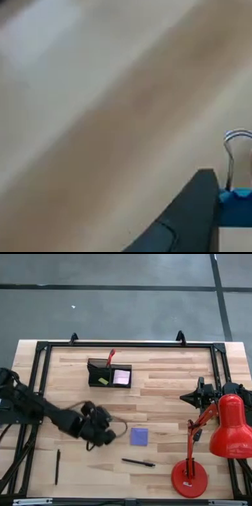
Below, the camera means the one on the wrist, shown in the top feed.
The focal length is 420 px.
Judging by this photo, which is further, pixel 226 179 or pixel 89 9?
pixel 89 9

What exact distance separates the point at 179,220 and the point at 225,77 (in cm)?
14.4

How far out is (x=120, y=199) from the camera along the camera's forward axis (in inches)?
7.53

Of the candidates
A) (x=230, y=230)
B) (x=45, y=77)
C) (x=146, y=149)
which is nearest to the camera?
(x=230, y=230)

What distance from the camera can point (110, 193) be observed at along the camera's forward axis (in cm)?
19.4

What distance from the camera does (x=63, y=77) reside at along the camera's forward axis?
22.3 cm

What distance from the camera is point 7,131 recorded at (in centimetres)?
21.6

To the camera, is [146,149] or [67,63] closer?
[146,149]

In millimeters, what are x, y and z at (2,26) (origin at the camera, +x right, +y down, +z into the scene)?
(-65, -54, 243)

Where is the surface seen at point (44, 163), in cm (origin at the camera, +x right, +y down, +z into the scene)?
(-3.6, 1.7, 20.5)

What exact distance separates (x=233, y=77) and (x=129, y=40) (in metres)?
0.06

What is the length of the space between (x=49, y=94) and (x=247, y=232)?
4.61 inches

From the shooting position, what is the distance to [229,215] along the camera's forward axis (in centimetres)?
10.1

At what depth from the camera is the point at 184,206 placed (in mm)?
82

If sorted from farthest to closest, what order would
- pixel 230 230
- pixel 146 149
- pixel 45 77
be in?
pixel 45 77
pixel 146 149
pixel 230 230

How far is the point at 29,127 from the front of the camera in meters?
0.21

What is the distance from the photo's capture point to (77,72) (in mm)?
223

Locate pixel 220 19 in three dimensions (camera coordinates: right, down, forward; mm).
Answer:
(51, -58, 222)

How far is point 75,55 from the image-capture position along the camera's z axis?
0.749 ft

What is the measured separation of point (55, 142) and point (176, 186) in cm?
6.2

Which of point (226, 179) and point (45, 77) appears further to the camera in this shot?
point (45, 77)

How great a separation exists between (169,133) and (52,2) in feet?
0.34

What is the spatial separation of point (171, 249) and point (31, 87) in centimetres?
17.2
